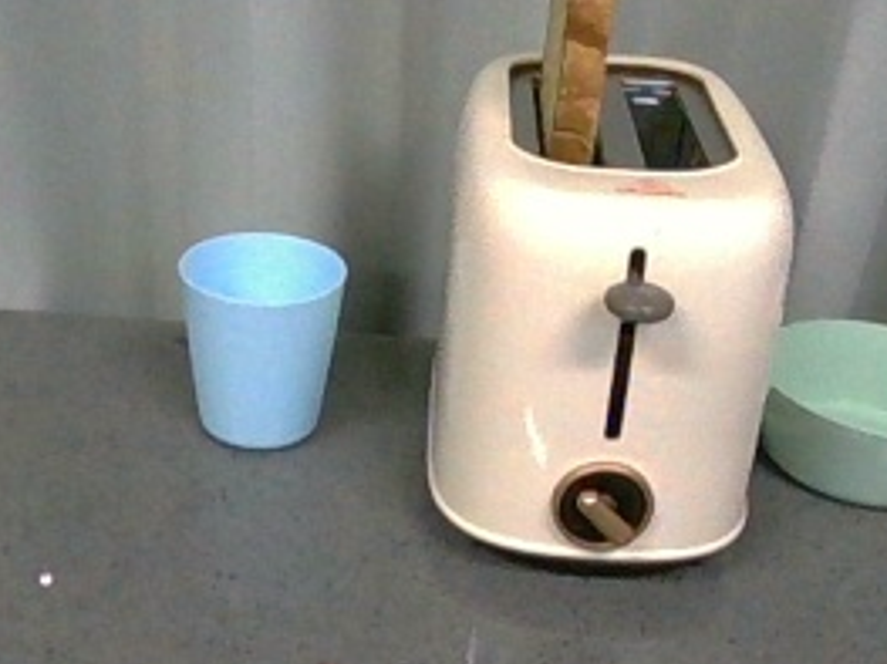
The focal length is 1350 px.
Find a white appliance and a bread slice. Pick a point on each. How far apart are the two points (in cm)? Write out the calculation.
White appliance: at (618, 288), depth ≈ 47.6 cm
Bread slice: at (581, 8), depth ≈ 52.0 cm
Offset across the image ≈ 11.4 cm
Depth offset = 52.0 - 47.6 = 4.4 cm
Straight-line distance = √(offset across the image² + depth offset²) = √(11.4² + 4.4²) = 12.2 cm
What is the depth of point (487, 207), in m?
0.50
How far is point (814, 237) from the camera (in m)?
0.71
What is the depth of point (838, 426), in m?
0.61
